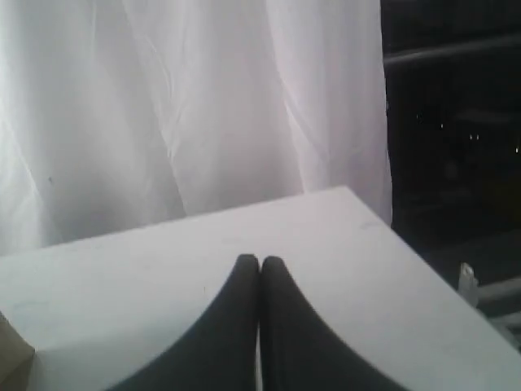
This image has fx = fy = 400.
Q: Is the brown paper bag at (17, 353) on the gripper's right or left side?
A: left
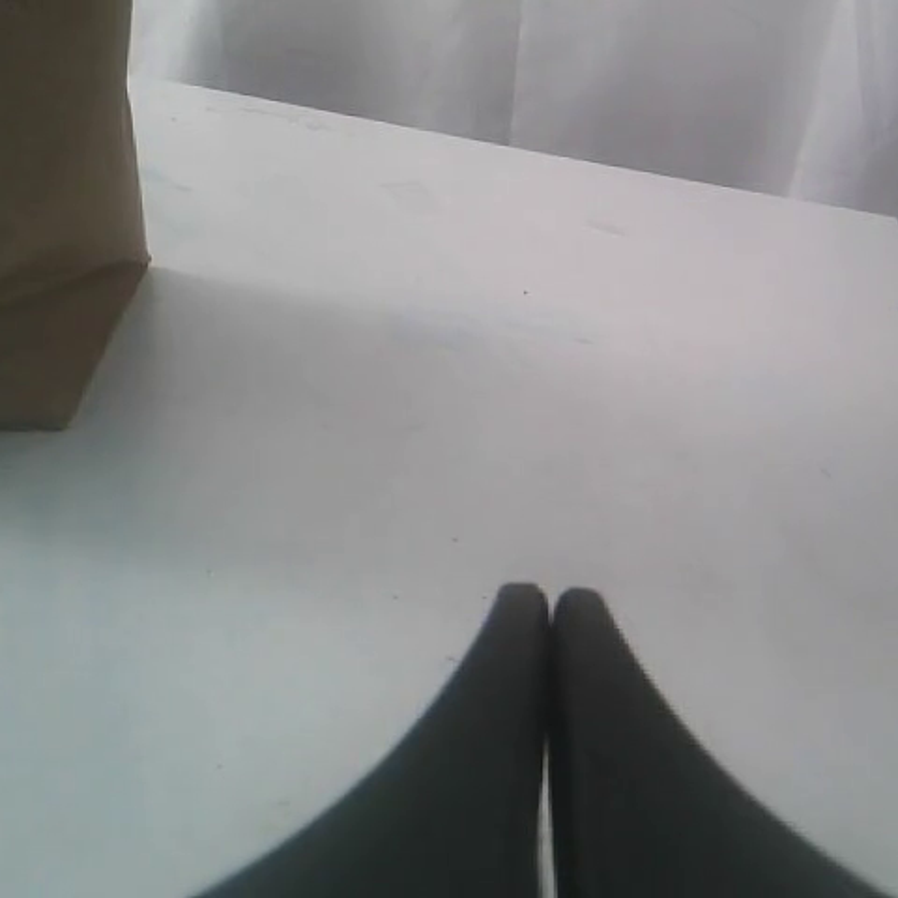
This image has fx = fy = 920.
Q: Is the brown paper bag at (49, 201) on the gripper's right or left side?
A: left
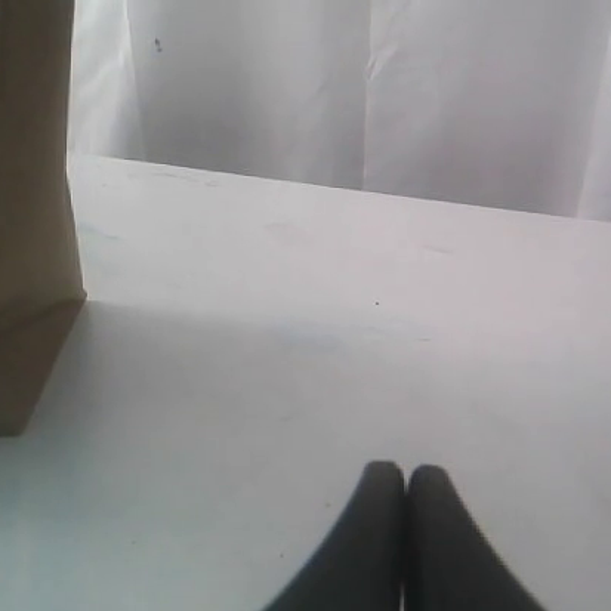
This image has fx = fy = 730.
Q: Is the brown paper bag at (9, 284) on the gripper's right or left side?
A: left
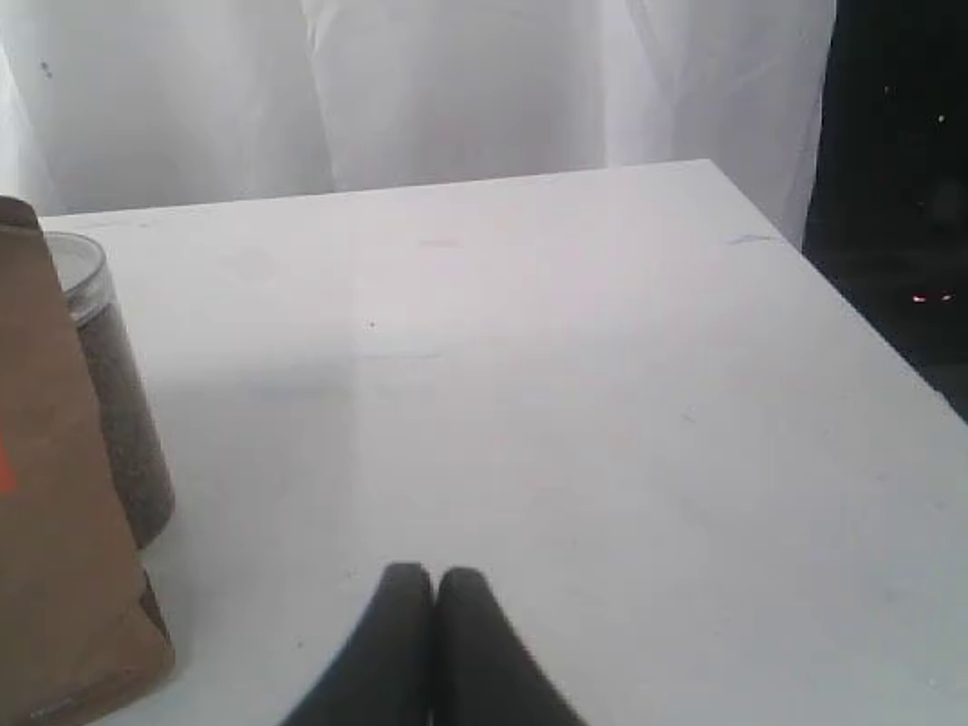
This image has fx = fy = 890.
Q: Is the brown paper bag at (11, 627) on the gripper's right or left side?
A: left
